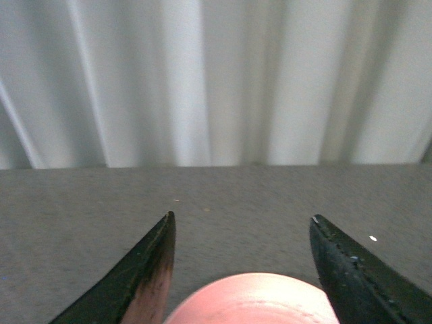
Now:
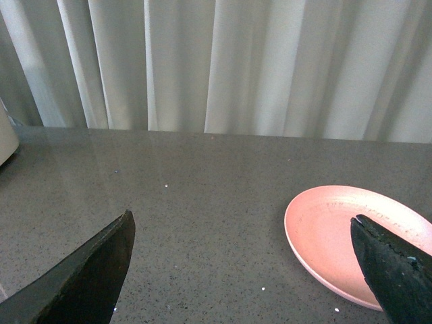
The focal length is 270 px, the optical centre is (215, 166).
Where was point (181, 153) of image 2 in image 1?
[60, 209]
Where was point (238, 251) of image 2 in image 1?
out of view
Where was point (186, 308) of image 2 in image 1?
out of view
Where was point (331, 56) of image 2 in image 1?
[259, 56]
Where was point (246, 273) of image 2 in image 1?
out of view
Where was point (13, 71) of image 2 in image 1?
out of view
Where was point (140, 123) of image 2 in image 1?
[22, 160]
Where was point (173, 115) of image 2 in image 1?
[60, 149]
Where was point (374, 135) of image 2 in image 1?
[334, 156]
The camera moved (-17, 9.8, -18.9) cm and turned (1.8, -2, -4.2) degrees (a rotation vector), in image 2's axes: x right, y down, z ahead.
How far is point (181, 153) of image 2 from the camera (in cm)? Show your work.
Match in image 1: (60, 209)
Lens distortion: small
Corrected for the turn = (60, 209) rotated by (-1.8, 2, 4.2) degrees = (69, 206)
Disparity in x = 69 - 181 = -112 px
Pixels from centre = 69 - 215 = -146 px
Depth = (focal length * move right - pixels from centre * move ahead) / disparity = (270 * (-17) - (-146) * (-18.9)) / (-112) = (-4590 - 2759.4) / (-112) = -7349.4 / (-112) = 65.6 cm
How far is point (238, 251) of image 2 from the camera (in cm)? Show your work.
Match in image 1: out of view, so can't triangulate
Depth by eye ≈ 39.2 cm
